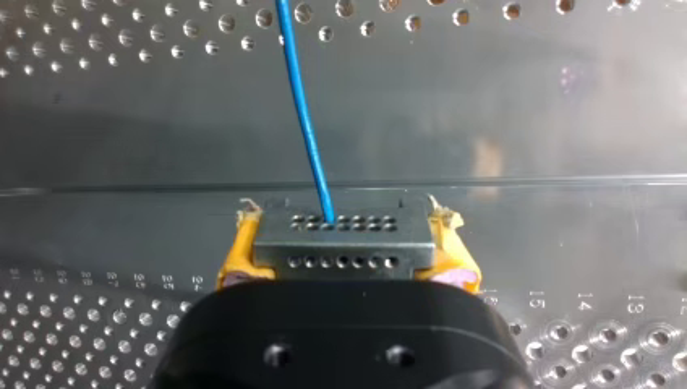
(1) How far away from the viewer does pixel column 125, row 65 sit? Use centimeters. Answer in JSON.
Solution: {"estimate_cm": 28.5}
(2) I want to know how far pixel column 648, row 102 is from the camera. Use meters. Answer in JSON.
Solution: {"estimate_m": 0.209}
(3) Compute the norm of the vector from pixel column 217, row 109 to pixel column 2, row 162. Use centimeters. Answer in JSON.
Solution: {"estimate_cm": 17.4}
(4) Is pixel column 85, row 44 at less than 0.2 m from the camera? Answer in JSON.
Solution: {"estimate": false}
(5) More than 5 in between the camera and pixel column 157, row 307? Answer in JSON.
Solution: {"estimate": true}
